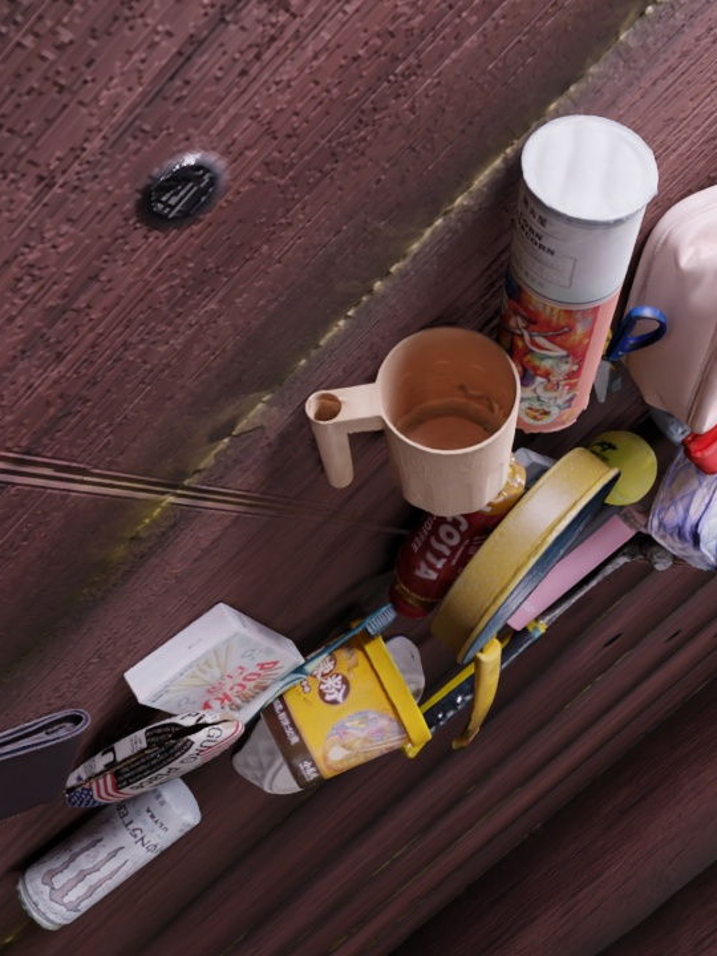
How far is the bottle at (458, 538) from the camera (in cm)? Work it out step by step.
Edge pixels: (516, 458), (398, 614)
Real size across the view ≈ 15.1 cm
Size in the image = √((516 − 398)² + (614 − 458)²) = 196 px
Focal length ≈ 1220 px
Depth = focal length × real size / size in the image = 1220 × 15.1 / 196 = 94.0 cm
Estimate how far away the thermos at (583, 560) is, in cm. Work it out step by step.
Edge pixels: (507, 622), (637, 513)
Real size across the view ≈ 16.0 cm
Size in the image = √((637 − 507)² + (622 − 513)²) = 170 px
Depth = focal length × real size / size in the image = 1220 × 16.0 / 170 = 114.8 cm
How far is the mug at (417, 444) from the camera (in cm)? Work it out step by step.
Edge pixels: (305, 410), (518, 410)
Real size across the view ≈ 13.1 cm
Size in the image = 518 − 305 = 213 px
Depth = focal length × real size / size in the image = 1220 × 13.1 / 213 = 75.0 cm
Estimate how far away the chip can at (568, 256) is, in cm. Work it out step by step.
Edge pixels: (596, 115), (556, 432)
Real size across the view ≈ 18.7 cm
Size in the image = √((596 − 556)² + (432 − 115)²) = 320 px
Depth = focal length × real size / size in the image = 1220 × 18.7 / 320 = 71.3 cm
